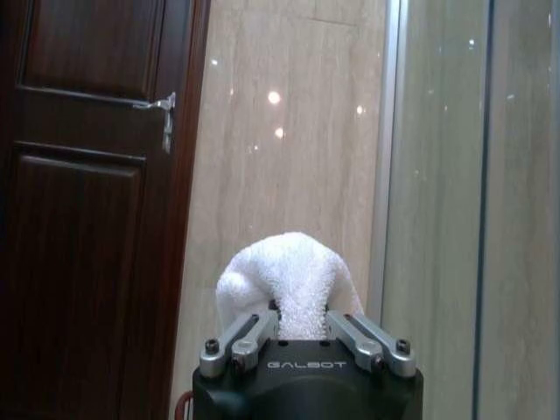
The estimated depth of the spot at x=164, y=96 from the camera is 35.4 inches.
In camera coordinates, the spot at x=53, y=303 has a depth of 33.9 inches.
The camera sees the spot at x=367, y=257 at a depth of 29.7 inches.
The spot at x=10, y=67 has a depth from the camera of 35.9 inches.
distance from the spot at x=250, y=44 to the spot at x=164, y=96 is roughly 12.3 inches
